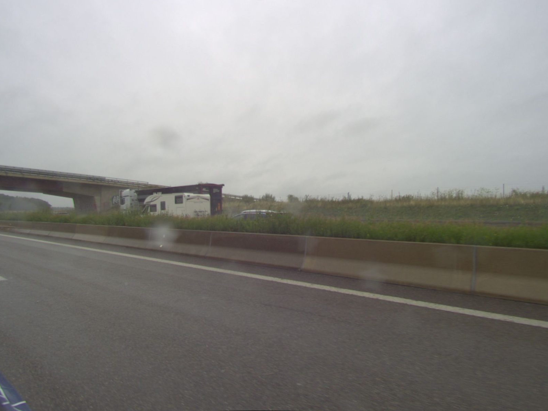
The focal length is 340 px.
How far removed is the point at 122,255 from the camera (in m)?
12.3

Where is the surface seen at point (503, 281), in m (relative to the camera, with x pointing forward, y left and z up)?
(5.73, -3.76, -1.21)

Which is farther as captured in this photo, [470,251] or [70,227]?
[70,227]

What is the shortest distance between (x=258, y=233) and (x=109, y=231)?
815 centimetres

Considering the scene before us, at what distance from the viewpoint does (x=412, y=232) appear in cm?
751

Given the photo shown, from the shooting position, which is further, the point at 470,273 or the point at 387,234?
the point at 387,234

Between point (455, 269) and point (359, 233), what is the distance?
6.86ft

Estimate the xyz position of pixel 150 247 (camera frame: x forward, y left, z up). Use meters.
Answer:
(12.47, 4.57, -1.51)

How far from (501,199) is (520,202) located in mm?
3069

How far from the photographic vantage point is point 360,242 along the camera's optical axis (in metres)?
7.72

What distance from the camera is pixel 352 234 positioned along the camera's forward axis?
7.83m

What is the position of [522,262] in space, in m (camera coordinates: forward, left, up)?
(5.66, -4.00, -0.90)

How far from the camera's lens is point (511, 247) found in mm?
6000

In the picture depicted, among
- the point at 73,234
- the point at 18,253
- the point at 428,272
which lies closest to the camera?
the point at 428,272

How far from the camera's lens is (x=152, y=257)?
38.3 ft

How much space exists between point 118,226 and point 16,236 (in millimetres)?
12639

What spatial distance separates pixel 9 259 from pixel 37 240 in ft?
29.7

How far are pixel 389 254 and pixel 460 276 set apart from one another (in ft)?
4.25

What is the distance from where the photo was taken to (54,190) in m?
60.6

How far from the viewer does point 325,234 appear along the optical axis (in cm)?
839

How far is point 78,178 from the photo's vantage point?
2469 inches

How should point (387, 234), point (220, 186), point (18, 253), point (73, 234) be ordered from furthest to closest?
1. point (220, 186)
2. point (73, 234)
3. point (18, 253)
4. point (387, 234)
